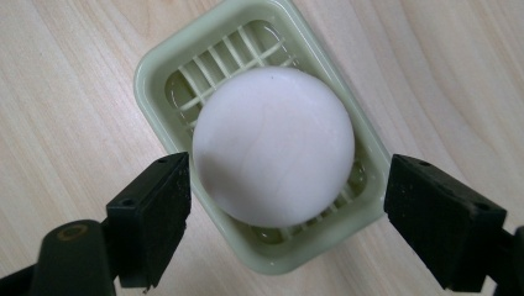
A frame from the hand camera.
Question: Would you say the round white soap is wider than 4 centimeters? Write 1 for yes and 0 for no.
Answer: 1

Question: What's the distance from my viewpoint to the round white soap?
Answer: 10.4 centimeters.

